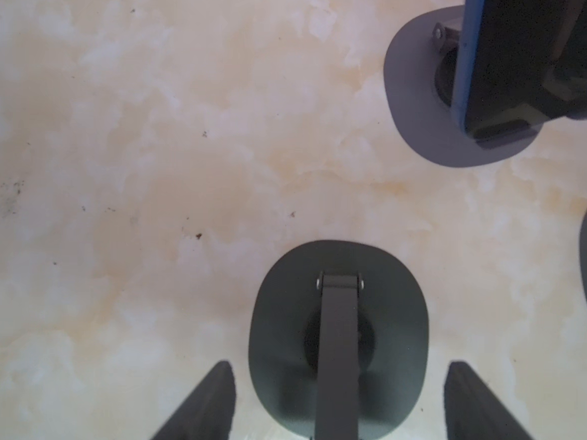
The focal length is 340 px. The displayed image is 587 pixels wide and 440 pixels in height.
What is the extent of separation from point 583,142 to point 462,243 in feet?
0.261

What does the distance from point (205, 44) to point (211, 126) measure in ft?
0.144

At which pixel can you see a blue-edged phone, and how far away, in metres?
[563, 6], 0.077 metres

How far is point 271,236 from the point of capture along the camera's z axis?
0.170 meters

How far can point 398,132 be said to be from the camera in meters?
0.164

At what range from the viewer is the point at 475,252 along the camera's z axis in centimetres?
15.4

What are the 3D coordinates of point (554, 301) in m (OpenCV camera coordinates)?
(0.123, 0.036, 0.147)

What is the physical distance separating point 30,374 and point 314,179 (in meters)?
0.157

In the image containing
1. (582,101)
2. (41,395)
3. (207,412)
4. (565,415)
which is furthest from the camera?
(41,395)

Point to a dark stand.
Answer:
(339, 305)

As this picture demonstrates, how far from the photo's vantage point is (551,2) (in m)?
0.076

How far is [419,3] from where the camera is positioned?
0.168m

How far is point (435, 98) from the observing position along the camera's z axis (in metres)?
0.161

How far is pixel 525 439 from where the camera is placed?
6.3cm

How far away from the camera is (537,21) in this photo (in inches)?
3.11

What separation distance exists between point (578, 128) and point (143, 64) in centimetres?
23.0

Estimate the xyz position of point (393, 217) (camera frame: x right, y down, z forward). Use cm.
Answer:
(5.0, -0.2, 16.1)

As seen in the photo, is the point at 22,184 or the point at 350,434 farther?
the point at 22,184

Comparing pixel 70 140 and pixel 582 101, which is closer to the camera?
pixel 582 101
